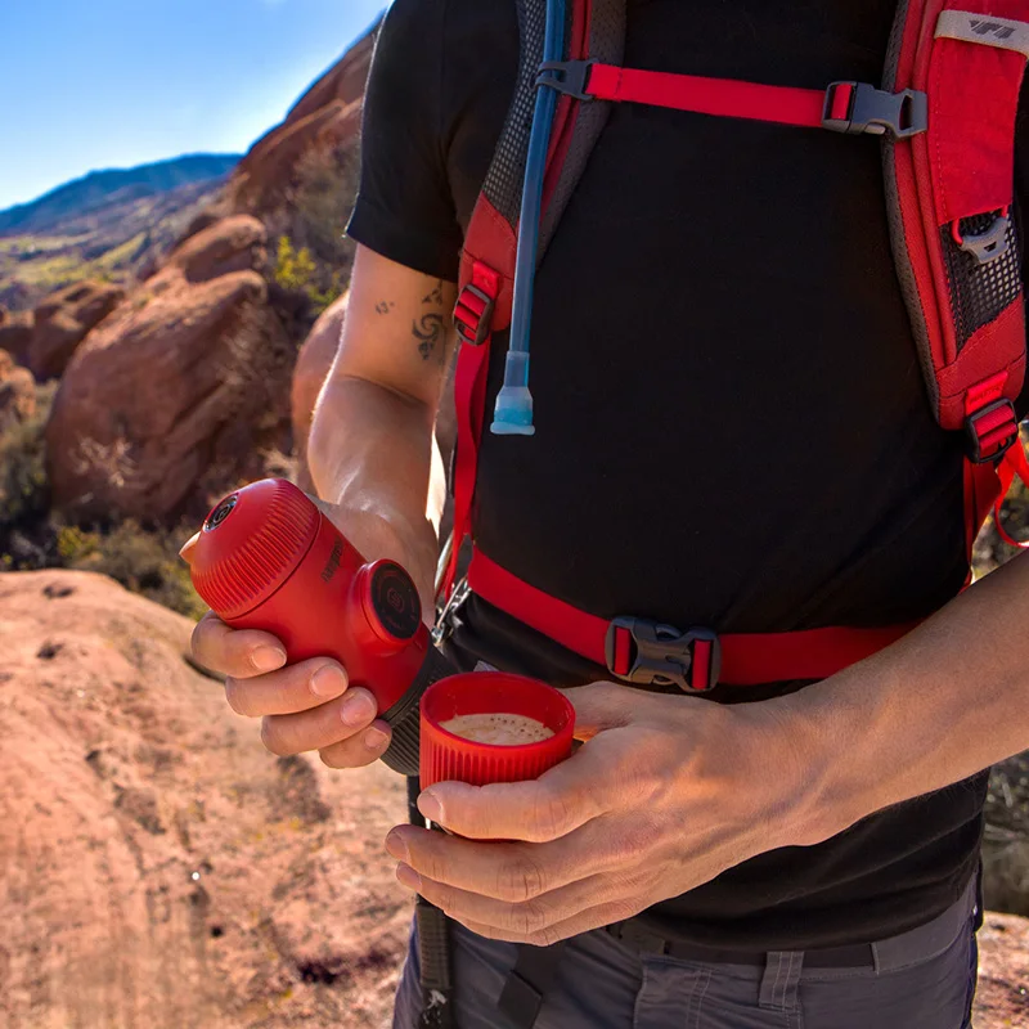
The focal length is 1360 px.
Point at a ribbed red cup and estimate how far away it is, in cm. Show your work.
Location: (491, 755)
Edges: (421, 738), (574, 718)
Size in the image = √((574 − 421)² + (738 − 718)²) = 154 px
Physical size ≈ 6.6 cm
Depth = focal length × physical size ÷ size in the image = 1360 × 6.6 ÷ 154 = 58.3 cm
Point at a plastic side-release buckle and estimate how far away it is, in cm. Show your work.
Location: (663, 655)
Edges: (605, 642), (720, 666)
Size in the image = √((720 − 605)² + (666 − 642)²) = 117 px
Physical size ≈ 5.9 cm
Depth = focal length × physical size ÷ size in the image = 1360 × 5.9 ÷ 117 = 68.6 cm
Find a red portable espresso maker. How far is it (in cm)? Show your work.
Location: (319, 600)
Edges: (216, 507), (422, 692)
Size in the image = √((422 − 216)² + (692 − 507)²) = 277 px
Physical size ≈ 13.1 cm
Depth = focal length × physical size ÷ size in the image = 1360 × 13.1 ÷ 277 = 64.3 cm
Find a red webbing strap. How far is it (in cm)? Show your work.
Location: (735, 650)
Edges: (468, 584), (904, 634)
Size in the image = √((904 − 468)² + (634 − 584)²) = 439 px
Physical size ≈ 21.9 cm
Depth = focal length × physical size ÷ size in the image = 1360 × 21.9 ÷ 439 = 67.8 cm
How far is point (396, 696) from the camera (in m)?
0.667
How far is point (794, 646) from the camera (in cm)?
67.1
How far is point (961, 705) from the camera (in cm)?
60.9
